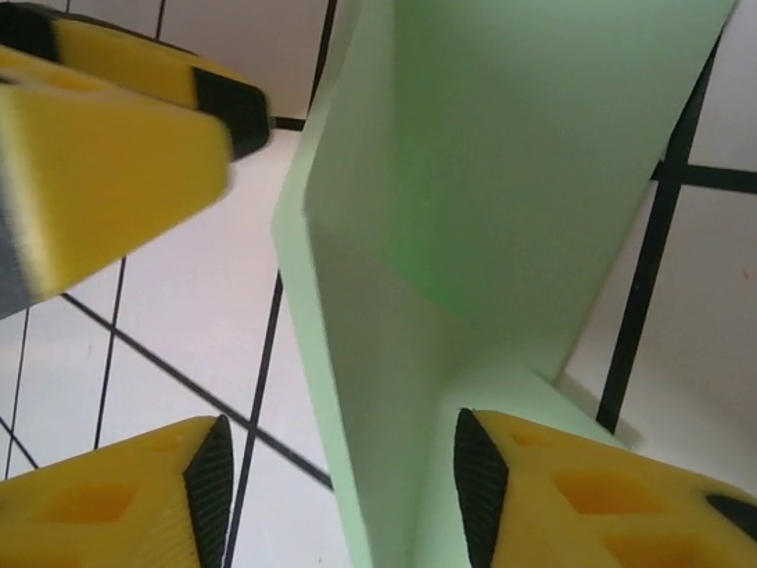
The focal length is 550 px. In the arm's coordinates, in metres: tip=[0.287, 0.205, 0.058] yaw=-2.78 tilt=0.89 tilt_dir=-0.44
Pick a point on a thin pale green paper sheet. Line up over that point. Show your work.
Thin pale green paper sheet: pixel (521, 45)
Spot straight below the gripper: (477, 404)
Offset right in the image ≈ 0.017 m
Offset up in the image ≈ 0.082 m
Image right, in the arm's axes = (cos(yaw), sin(yaw)) = (cos(-2.78), sin(-2.78)) = (-0.935, -0.354)
Image up, in the arm's axes = (-sin(yaw), cos(yaw)) = (0.354, -0.935)
Move = offset right × image right + offset up × image up = 0.017 × (-0.935, -0.354) + 0.082 × (0.354, -0.935) = (0.013, -0.083) m
Goal = tip + move = (0.287, 0.205) + (0.013, -0.083) = (0.300, 0.122) m
Length of the move = √(0.013² + (-0.083)²) = 0.084 m
Lined up to begin with (within 0.02 m)? 0.084 ≥ 0.02, so no
